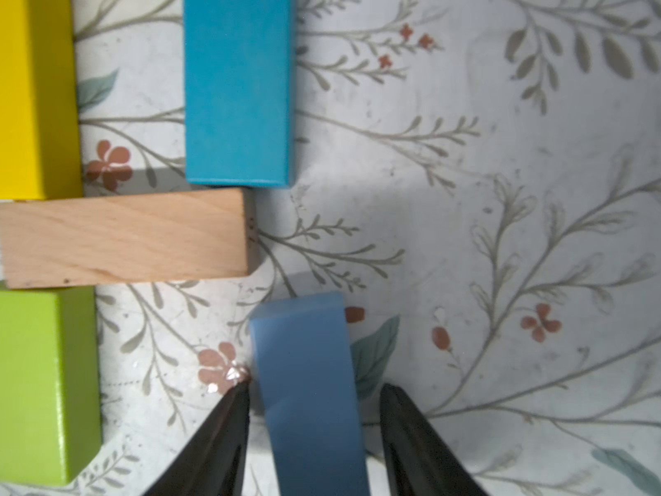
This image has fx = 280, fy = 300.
Looking through the wrist camera, the vertical separation between the gripper's forward line and the yellow bar is 100 mm up.
With the gripper as reference, the blue block at (237,33) sits to the left.
Laterally, the yellow bar lies away from the gripper tips by 88 mm to the left.
The forward distance from the fingertips along the approach axis to the blue block at (237,33) is 28 mm.
Ignoring sideways offset, the yellow bar is ahead of the fingertips along the tool axis by 28 mm.
In the wrist view, the vertical jog that puts the tool tip in line with the blue block at (237,33) is 102 mm up.
